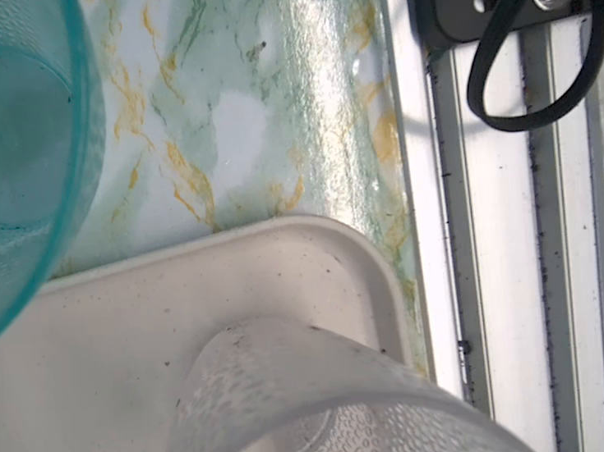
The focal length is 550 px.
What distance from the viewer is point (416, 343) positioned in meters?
0.206

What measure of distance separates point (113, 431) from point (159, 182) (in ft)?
0.267

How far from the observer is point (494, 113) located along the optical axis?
0.665 feet

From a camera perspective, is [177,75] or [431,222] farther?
[431,222]

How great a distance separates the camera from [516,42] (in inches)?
7.96

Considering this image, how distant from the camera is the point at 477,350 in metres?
0.212

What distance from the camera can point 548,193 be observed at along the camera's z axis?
21.3cm

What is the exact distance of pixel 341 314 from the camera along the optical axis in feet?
0.646

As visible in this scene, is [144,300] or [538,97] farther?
[538,97]

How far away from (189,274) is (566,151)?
0.410 feet

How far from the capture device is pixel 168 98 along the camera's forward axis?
6.84 inches

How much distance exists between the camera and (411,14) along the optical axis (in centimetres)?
19.4

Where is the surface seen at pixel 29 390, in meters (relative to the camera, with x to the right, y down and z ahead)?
(-0.090, 0.052, 0.167)

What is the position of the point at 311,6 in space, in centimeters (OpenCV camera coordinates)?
(0.0, -6.2, 18.5)

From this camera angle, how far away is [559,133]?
0.211 meters

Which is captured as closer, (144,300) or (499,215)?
(144,300)

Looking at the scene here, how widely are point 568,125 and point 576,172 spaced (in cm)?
1.5

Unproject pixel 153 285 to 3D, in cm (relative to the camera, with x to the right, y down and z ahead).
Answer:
(-4.9, 1.8, 17.7)

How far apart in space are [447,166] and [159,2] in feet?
0.339

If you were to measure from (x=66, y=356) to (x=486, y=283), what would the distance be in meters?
0.143

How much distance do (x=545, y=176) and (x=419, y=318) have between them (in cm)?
5.7
